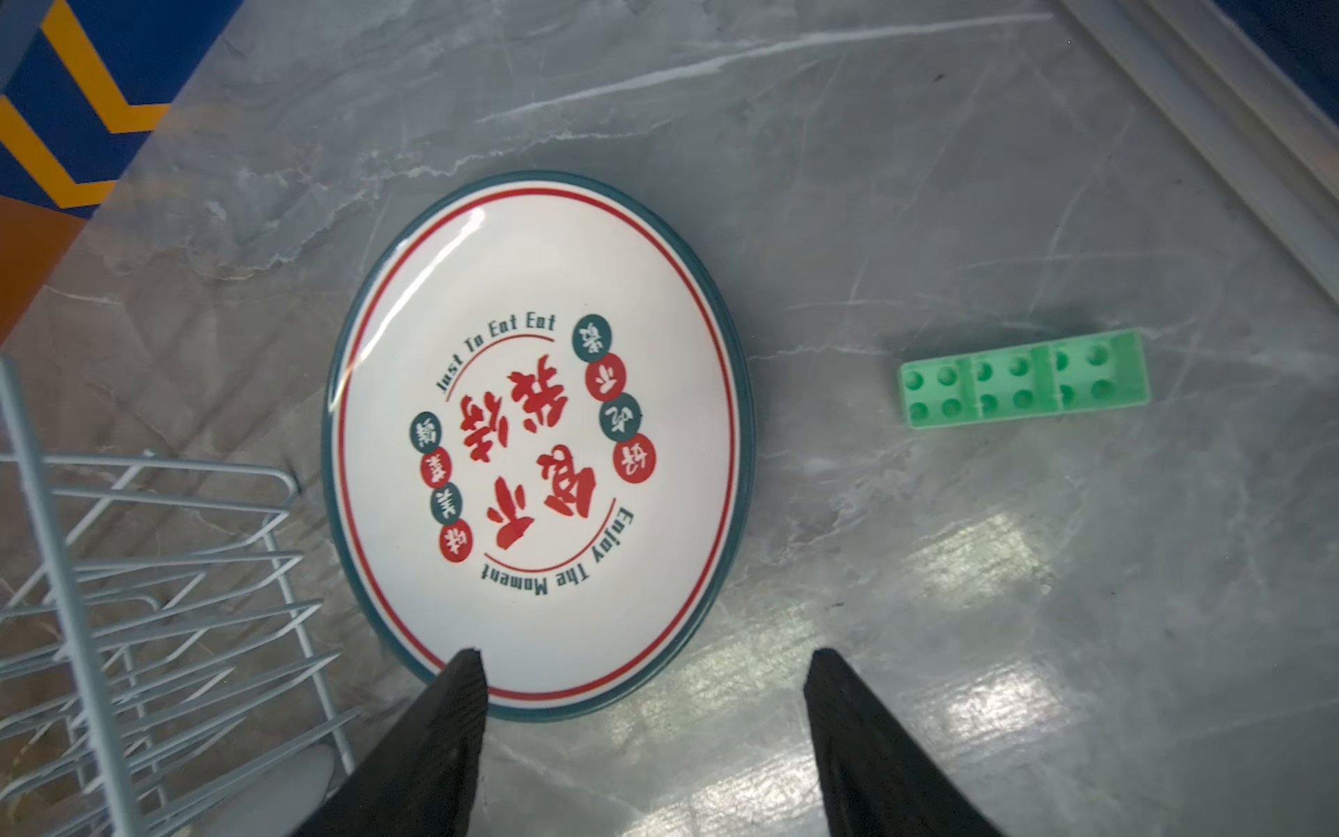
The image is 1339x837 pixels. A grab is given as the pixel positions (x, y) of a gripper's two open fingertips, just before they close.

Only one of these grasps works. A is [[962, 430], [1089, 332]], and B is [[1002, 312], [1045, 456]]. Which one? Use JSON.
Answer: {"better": "B", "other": "too_narrow"}

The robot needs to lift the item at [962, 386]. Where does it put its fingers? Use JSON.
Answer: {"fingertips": [[989, 317], [1011, 457]]}

